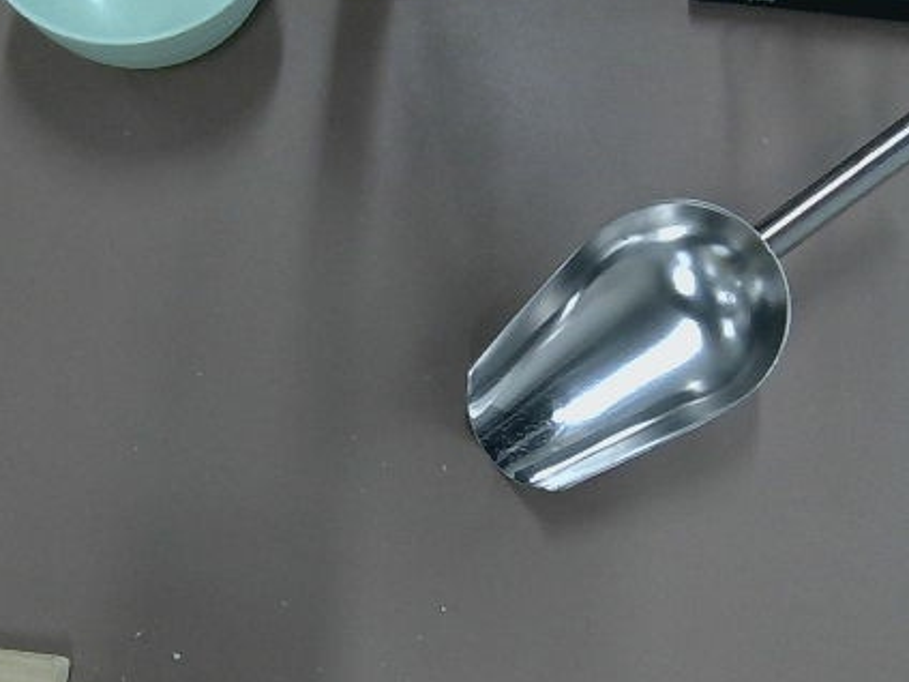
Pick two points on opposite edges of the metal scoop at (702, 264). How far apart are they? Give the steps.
Actual size ≈ 8.7 cm
Opposite edges: (671, 201), (760, 380)
Size in the image = √((760 - 671)² + (380 - 201)²) = 200 px
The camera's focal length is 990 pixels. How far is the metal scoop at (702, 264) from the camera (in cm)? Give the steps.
Distance from the camera = focal length × actual size / size in the image = 990 × 8.7 / 200 = 43.1 cm
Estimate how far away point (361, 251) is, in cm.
47.6
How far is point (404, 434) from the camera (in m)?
0.46
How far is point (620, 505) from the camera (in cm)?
45.2
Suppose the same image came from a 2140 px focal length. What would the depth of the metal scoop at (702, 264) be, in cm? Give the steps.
Distance from the camera = focal length × actual size / size in the image = 2140 × 8.7 / 200 = 93.1 cm
